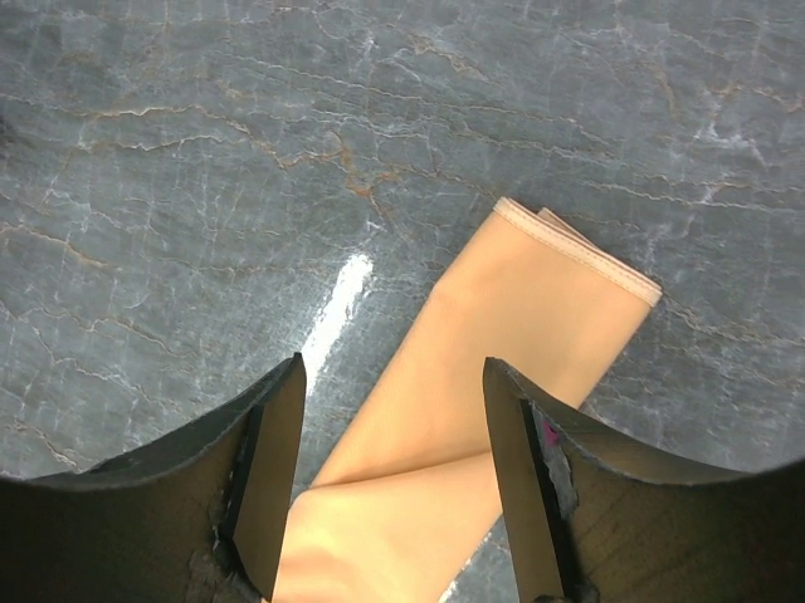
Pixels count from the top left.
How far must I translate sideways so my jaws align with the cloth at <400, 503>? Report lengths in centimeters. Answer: 0.2 centimeters to the right
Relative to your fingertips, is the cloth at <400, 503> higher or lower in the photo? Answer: lower
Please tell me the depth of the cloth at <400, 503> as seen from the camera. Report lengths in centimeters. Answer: 24.4 centimeters
